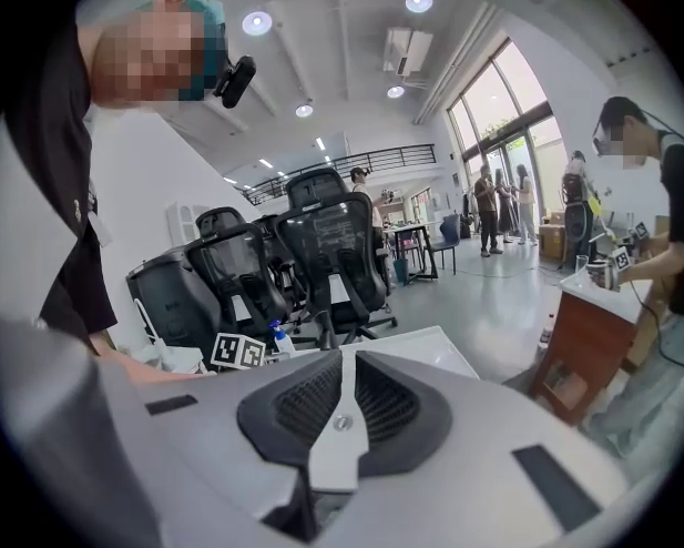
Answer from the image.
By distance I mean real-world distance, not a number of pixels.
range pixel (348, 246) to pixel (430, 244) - 1.5 meters
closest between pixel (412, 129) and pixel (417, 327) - pixel (417, 327)
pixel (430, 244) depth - 1.9 meters
